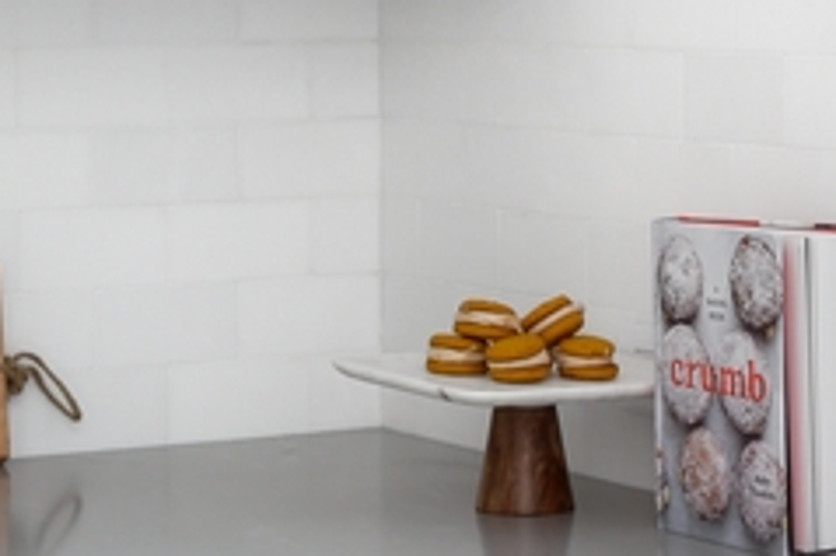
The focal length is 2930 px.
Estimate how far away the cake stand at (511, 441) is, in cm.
250.2
